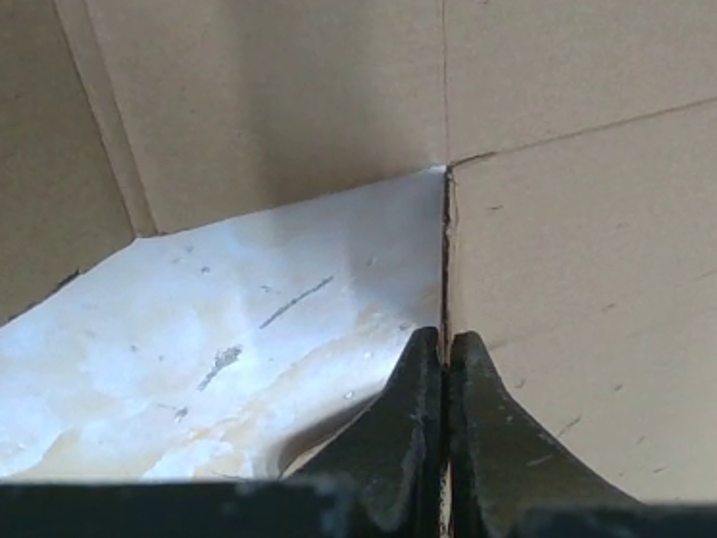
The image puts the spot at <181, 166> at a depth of 14 centimetres.
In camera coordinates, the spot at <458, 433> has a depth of 10 centimetres.
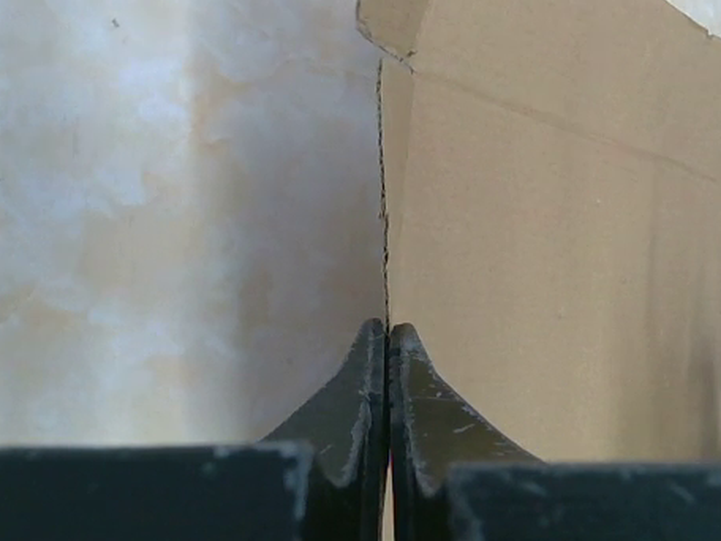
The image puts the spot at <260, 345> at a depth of 28 centimetres.
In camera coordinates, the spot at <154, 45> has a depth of 26 centimetres.
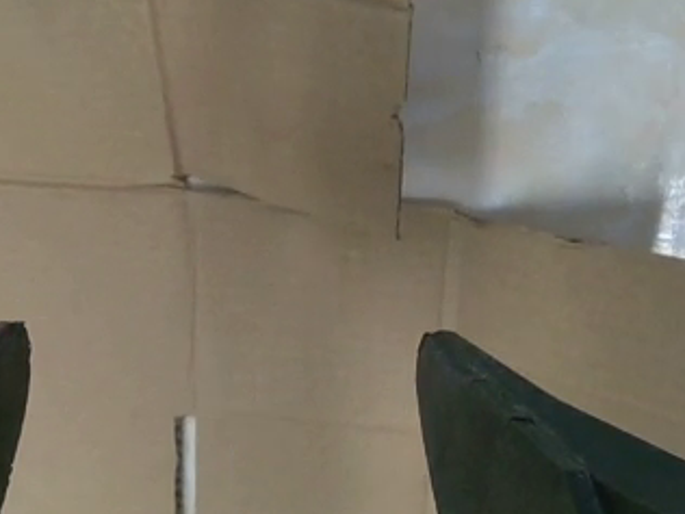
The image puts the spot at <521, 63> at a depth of 19 centimetres.
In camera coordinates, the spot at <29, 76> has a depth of 20 centimetres.
